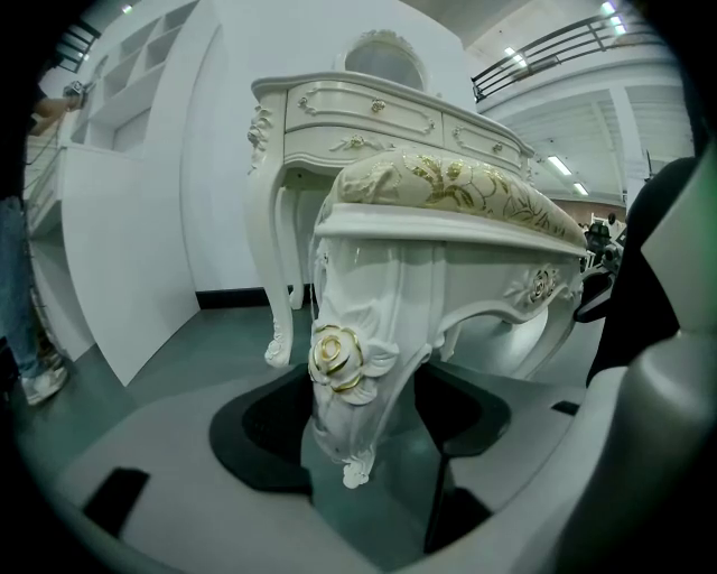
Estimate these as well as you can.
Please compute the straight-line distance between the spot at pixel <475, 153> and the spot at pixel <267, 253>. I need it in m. 0.652 m
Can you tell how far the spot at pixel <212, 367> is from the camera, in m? 0.430 m
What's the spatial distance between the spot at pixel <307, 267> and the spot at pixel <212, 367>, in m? 0.556 m
